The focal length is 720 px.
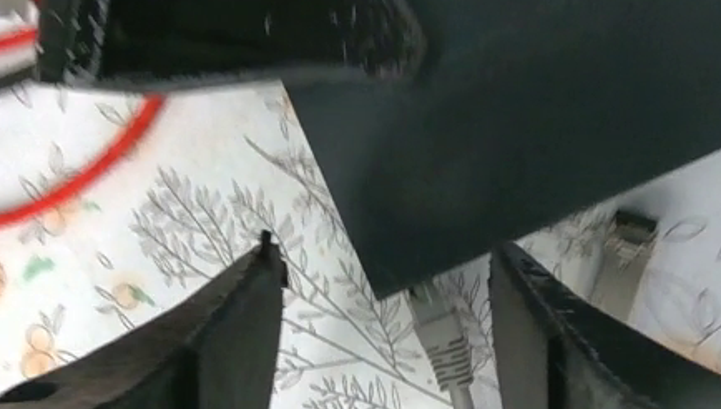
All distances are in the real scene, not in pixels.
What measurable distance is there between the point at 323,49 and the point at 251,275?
0.190 ft

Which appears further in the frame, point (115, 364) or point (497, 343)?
point (497, 343)

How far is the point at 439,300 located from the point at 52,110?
154 millimetres

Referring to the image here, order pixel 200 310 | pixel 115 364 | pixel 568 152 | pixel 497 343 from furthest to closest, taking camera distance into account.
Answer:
1. pixel 568 152
2. pixel 497 343
3. pixel 200 310
4. pixel 115 364

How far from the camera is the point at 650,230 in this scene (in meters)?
0.206

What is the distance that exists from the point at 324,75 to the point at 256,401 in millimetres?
75

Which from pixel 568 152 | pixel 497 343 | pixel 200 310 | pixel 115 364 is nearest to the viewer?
pixel 115 364

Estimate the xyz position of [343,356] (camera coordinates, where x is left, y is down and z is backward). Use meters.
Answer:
(0.005, 0.049, -0.237)

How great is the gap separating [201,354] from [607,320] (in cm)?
5.5

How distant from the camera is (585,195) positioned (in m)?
0.197

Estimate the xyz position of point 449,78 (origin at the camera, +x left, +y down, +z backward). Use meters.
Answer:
(-0.026, -0.036, -0.205)

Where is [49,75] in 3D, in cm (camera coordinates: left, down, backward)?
(5.4, -2.3, -12.6)

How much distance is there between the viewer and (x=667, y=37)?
192 millimetres

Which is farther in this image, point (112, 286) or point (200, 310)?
point (112, 286)

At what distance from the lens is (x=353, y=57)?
0.528 feet

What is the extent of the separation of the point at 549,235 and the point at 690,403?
158 mm

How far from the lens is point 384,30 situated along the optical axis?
160 mm

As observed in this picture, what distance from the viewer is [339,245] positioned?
0.238 m

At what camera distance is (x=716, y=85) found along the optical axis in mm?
189

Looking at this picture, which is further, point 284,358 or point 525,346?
point 284,358

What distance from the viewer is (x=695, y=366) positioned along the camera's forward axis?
0.084 meters

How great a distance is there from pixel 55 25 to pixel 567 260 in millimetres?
161

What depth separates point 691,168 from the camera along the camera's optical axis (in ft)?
0.703
